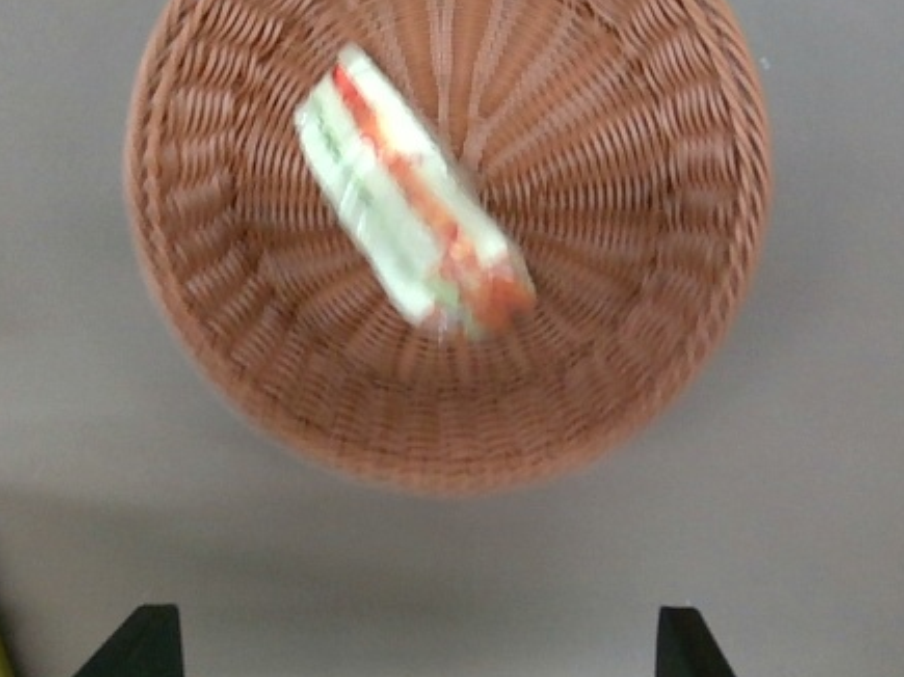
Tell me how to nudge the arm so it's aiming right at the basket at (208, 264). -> Needs 12 centimetres to the left and 6 centimetres up to point at the basket.
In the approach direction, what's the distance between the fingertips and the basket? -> 25 centimetres along the approach axis.
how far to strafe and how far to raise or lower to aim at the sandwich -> Shift it 2 centimetres to the left and 9 centimetres up.
